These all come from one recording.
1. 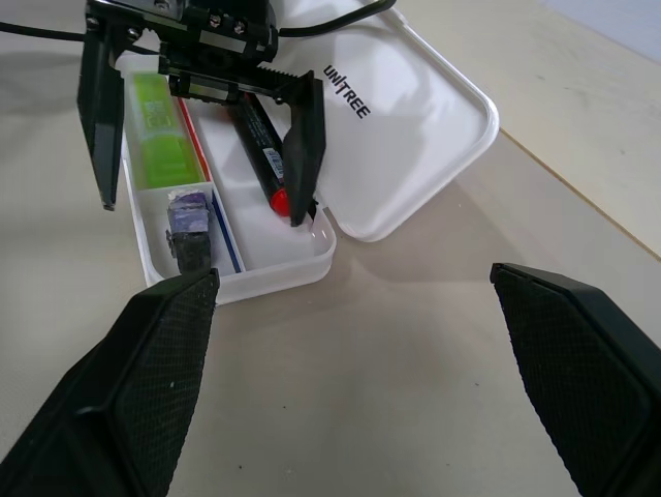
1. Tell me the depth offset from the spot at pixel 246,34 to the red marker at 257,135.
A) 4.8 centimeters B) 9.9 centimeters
A) 4.8 centimeters
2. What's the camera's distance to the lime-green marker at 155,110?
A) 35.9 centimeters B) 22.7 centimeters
B) 22.7 centimeters
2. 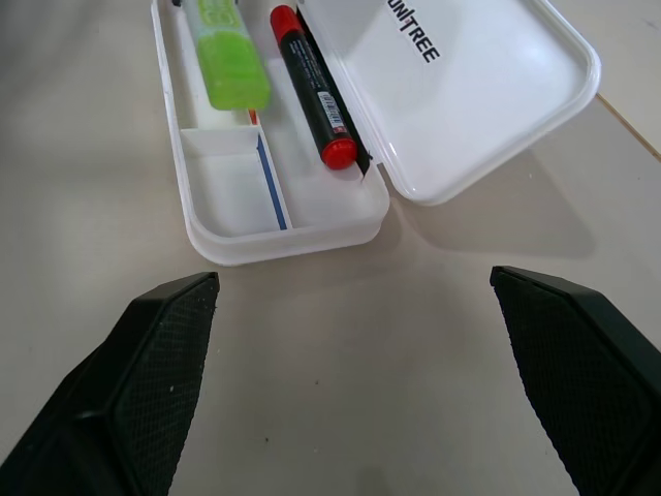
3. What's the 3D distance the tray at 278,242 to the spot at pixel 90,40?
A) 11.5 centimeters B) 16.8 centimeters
B) 16.8 centimeters
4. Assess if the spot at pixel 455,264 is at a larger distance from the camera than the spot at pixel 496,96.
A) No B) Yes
B) Yes
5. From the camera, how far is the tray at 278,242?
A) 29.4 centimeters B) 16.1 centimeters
B) 16.1 centimeters
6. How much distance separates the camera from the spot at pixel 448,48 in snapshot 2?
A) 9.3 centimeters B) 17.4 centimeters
B) 17.4 centimeters
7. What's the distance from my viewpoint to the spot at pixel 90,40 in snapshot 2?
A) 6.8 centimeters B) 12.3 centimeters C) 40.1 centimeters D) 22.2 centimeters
D) 22.2 centimeters
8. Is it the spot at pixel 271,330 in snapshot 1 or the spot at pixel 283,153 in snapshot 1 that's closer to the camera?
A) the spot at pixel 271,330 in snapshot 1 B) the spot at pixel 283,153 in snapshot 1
A) the spot at pixel 271,330 in snapshot 1
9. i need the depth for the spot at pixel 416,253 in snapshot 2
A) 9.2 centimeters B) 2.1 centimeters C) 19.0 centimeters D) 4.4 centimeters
C) 19.0 centimeters
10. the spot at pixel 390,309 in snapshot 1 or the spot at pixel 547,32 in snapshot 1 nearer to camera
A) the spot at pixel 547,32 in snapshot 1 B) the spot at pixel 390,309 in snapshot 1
B) the spot at pixel 390,309 in snapshot 1
